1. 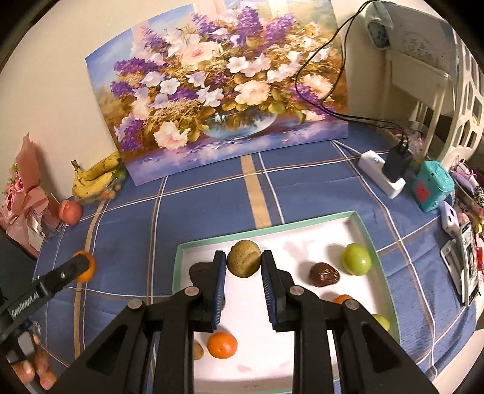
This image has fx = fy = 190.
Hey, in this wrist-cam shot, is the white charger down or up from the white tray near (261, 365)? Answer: up
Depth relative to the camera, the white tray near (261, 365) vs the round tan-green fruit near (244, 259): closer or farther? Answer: farther
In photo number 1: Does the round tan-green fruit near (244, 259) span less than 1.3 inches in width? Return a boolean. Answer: True
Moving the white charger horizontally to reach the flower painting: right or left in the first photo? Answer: left
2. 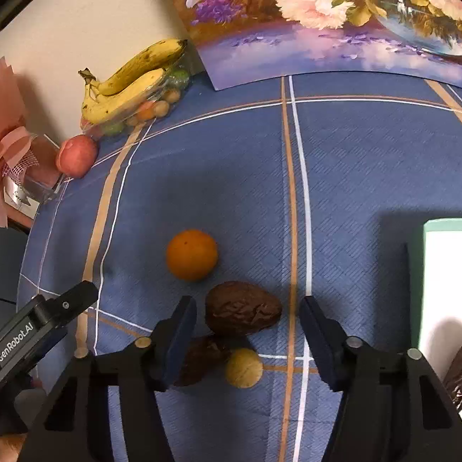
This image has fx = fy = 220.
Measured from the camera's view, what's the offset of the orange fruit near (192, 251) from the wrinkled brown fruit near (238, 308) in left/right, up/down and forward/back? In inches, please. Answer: left by 1.2, up by 1.2 and forward by 0.8
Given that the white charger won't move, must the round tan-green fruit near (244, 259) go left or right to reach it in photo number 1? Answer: right
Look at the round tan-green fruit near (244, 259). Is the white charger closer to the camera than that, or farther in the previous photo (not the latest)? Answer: farther
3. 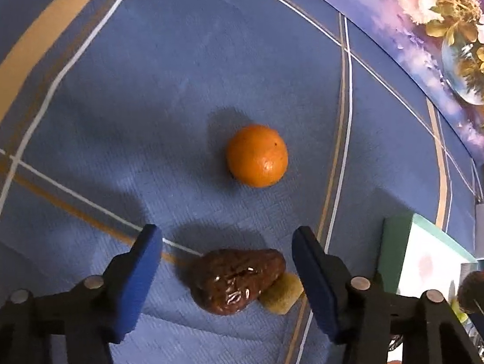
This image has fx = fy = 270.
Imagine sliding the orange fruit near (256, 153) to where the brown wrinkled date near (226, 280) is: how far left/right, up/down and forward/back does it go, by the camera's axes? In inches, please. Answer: left by 0.6, down by 2.3 and back by 0.9
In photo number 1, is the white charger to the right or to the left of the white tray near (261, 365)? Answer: right
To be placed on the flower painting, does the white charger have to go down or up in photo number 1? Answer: up
